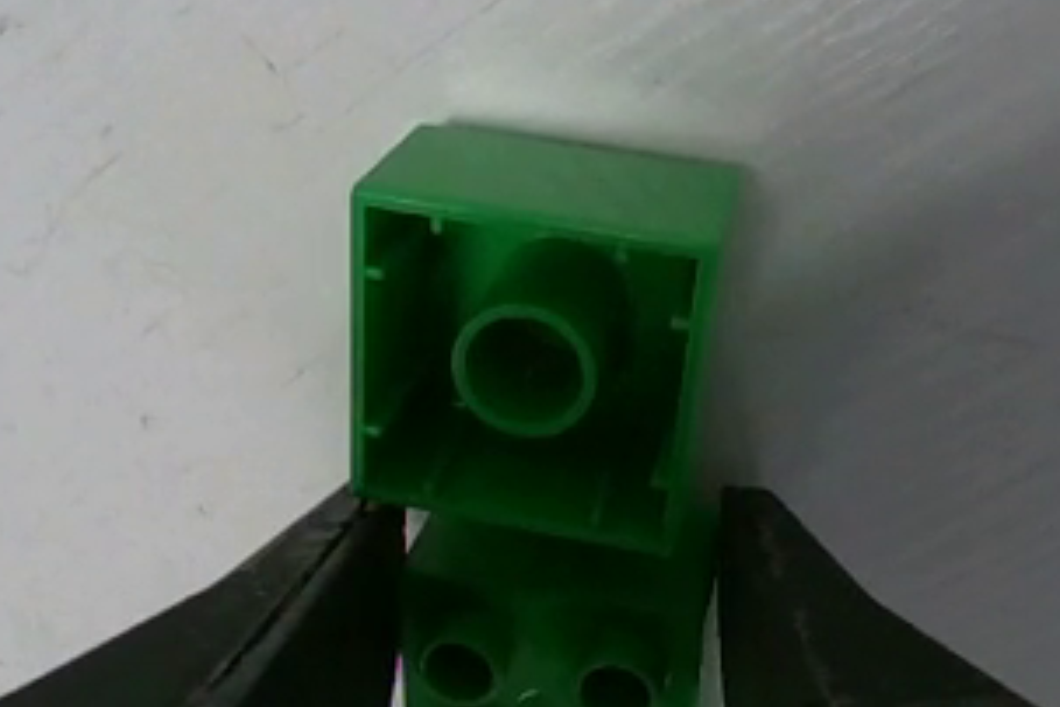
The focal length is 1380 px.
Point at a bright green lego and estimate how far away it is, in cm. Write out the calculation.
Location: (536, 274)
Opposite edges: (497, 522), (553, 141)
Span in the image = √((553 - 497)² + (522 - 141)²) = 385 px
True span ≈ 3.6 cm
Depth = focal length · true span / span in the image = 1380 · 3.6 / 385 = 12.9 cm
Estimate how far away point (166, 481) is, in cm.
16.4
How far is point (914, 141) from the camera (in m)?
0.13
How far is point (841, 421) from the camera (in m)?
0.14
